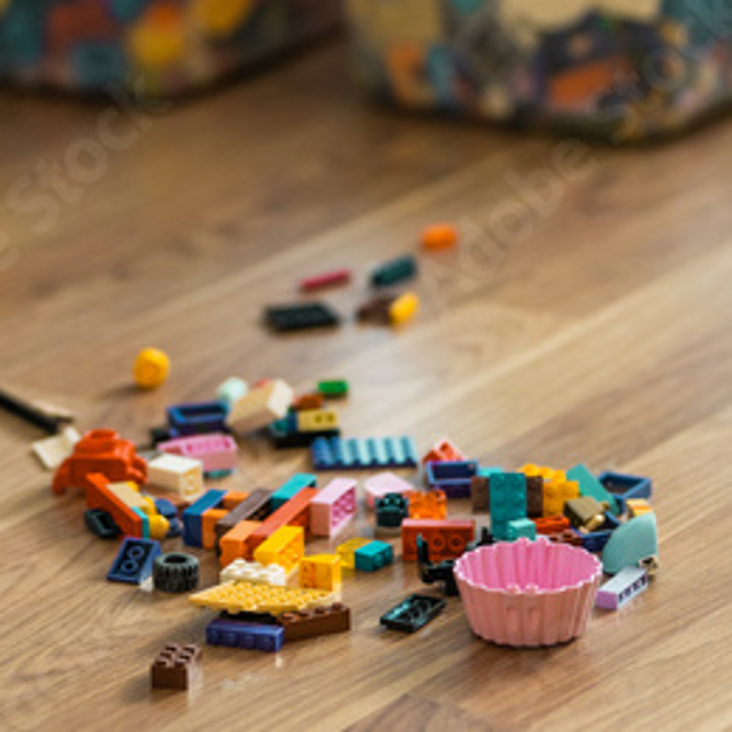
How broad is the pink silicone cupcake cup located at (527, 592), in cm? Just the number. 5.6
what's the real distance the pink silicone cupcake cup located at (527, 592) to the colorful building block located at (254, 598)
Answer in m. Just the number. 0.113
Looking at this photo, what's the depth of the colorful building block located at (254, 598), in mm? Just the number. 1478
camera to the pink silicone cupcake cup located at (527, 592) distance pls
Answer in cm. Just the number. 145.5
